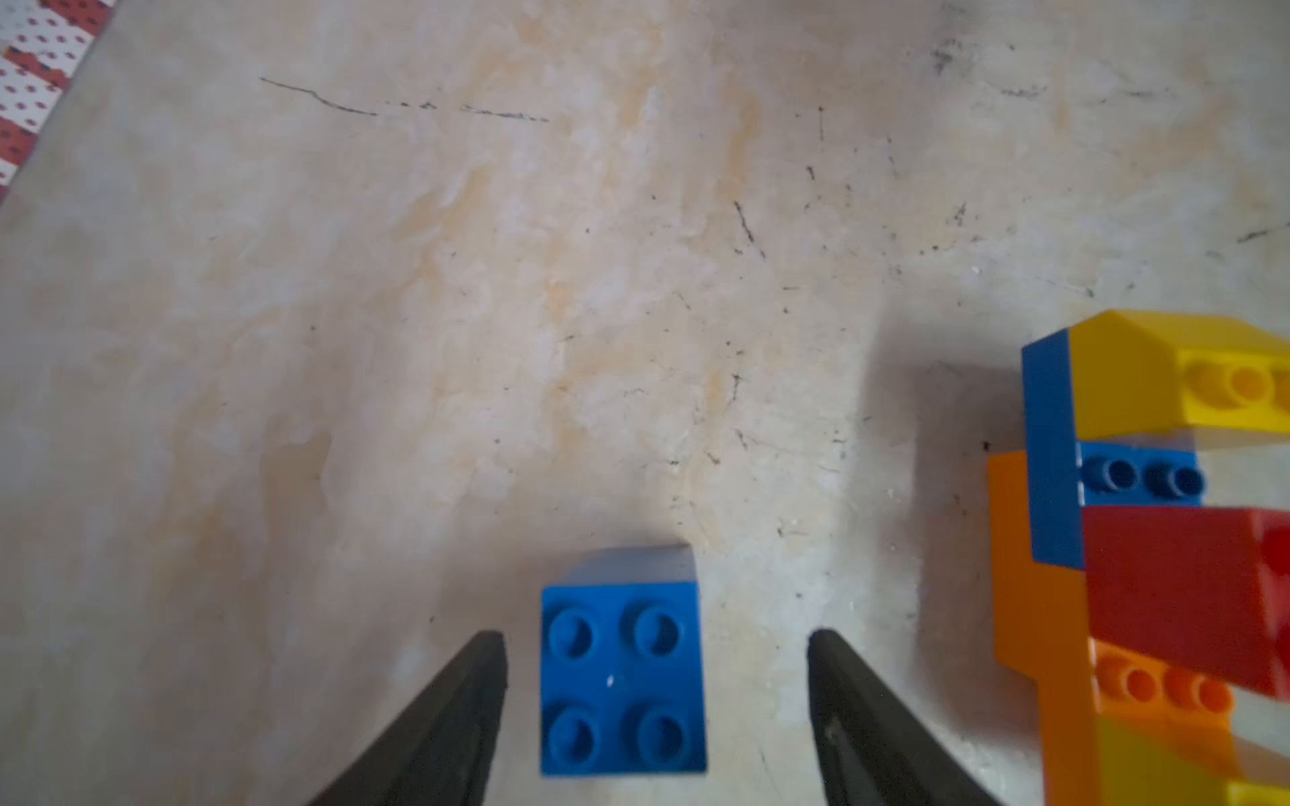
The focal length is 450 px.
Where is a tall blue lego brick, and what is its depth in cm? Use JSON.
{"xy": [623, 680], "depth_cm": 8.4}
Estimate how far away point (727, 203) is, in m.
0.186
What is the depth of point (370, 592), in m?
0.166
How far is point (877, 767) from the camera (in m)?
0.067
